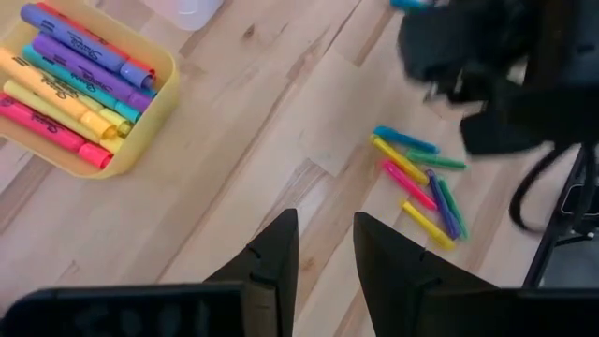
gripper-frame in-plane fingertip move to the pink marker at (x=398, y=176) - right 10.0 cm; down 7.0 cm
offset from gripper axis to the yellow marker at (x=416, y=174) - right 12.4 cm; down 6.9 cm
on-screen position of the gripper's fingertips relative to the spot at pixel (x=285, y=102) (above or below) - below
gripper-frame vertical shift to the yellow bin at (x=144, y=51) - up 6.5 cm
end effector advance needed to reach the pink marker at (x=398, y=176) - 23.2 cm
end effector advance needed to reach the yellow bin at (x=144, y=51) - 19.3 cm
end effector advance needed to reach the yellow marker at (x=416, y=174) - 23.6 cm
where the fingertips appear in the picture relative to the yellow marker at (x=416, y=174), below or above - below
